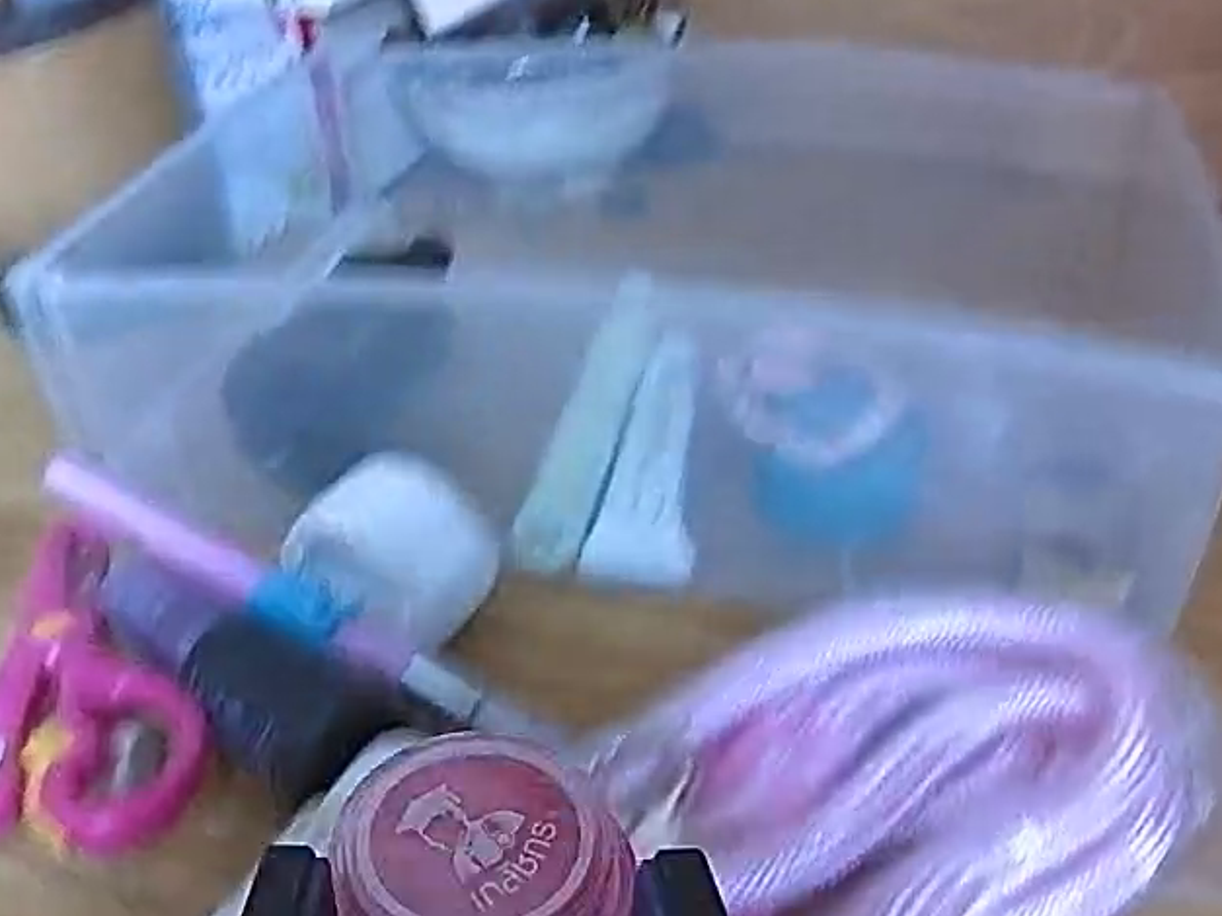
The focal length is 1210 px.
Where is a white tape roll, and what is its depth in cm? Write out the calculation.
Location: (392, 534)
Endpoints: (323, 493), (484, 599)
Size in the image = √((484 − 323)² + (599 − 493)²) = 193 px
True size ≈ 3.8 cm
Depth = focal length × true size ÷ size in the image = 1210 × 3.8 ÷ 193 = 23.8 cm
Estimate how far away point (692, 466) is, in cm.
22.6
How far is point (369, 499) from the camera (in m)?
0.238
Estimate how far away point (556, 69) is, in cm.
33.3
